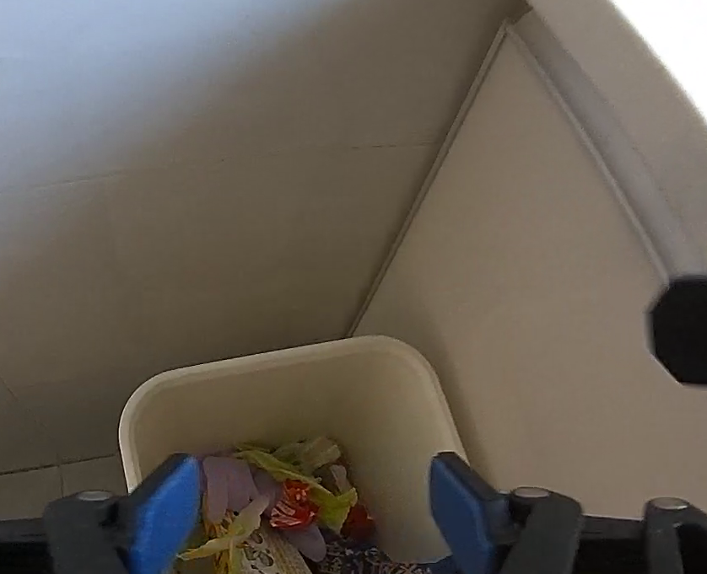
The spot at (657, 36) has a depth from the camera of 22 centimetres.
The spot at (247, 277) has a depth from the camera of 48 centimetres.
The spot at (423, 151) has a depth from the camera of 41 centimetres.
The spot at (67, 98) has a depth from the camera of 28 centimetres.
